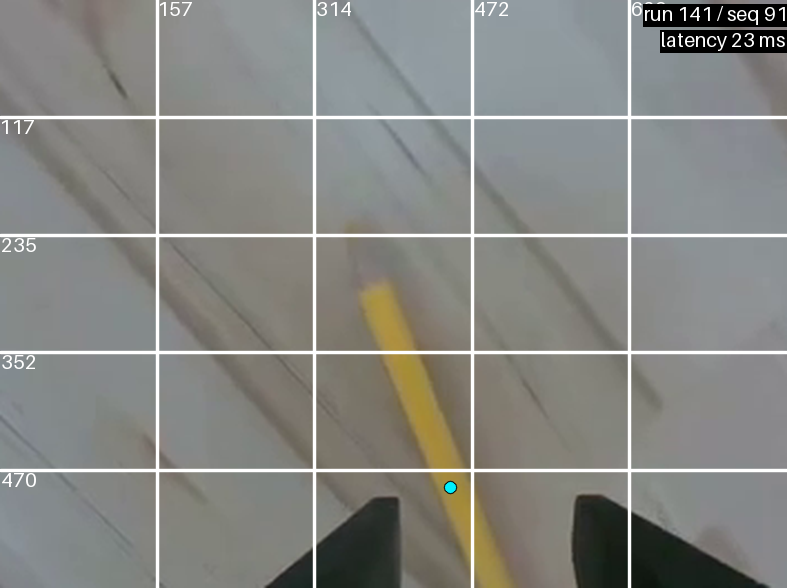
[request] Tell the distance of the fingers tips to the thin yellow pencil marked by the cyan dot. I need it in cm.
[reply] Approx. 6.1 centimetres
